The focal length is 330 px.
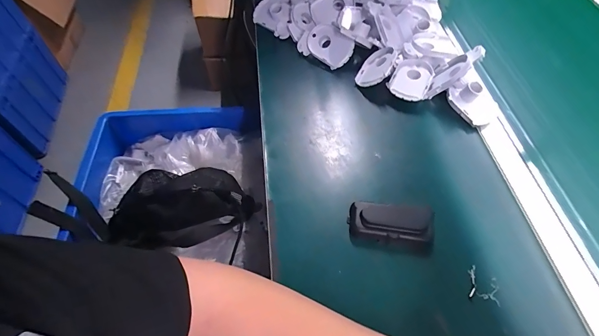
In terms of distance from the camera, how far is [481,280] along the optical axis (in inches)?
15.29

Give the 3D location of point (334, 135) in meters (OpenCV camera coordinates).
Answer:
(0.056, -0.052, 0.515)

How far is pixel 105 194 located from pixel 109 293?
0.52 m

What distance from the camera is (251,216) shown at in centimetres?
61.1

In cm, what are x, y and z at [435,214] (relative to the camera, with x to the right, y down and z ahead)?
(18.0, 6.1, 42.7)

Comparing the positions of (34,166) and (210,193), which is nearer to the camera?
(210,193)

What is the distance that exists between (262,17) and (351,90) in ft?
0.80

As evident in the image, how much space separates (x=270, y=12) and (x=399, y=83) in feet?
0.95

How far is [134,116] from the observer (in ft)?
2.42

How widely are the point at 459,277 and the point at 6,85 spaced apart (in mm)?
1467

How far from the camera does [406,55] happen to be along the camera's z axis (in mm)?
561

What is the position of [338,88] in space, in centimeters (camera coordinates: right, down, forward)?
(6.8, -14.0, 57.6)

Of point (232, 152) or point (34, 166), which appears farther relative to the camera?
point (34, 166)

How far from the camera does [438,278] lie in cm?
39.0

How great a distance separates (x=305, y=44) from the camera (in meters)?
0.60

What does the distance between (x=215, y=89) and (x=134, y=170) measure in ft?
2.93

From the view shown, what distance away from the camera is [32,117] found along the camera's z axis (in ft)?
4.07

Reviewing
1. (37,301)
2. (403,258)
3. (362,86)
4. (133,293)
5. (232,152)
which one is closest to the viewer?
(37,301)

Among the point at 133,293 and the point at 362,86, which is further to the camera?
the point at 362,86

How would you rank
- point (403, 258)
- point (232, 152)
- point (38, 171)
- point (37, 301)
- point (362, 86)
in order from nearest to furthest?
point (37, 301), point (403, 258), point (362, 86), point (232, 152), point (38, 171)

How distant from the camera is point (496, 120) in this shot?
0.53 m

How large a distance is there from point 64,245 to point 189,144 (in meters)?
0.51

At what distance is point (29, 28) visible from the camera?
4.186ft
